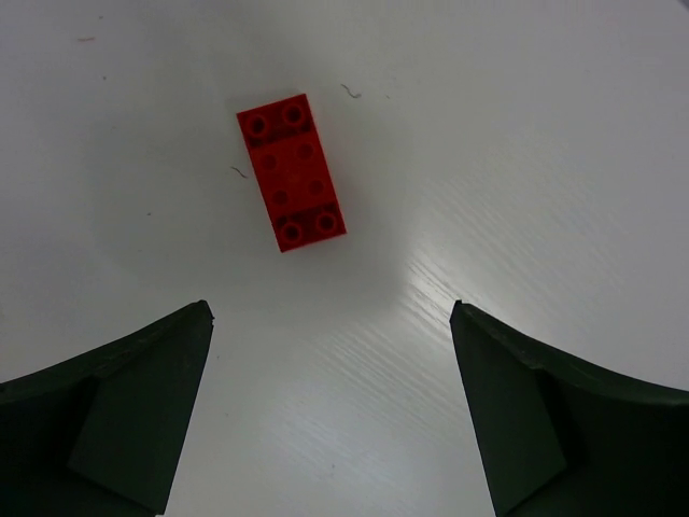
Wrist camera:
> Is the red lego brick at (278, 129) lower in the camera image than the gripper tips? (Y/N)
N
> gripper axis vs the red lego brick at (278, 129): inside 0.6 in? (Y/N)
N
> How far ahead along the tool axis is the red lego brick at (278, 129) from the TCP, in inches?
3
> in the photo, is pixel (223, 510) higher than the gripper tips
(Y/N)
N
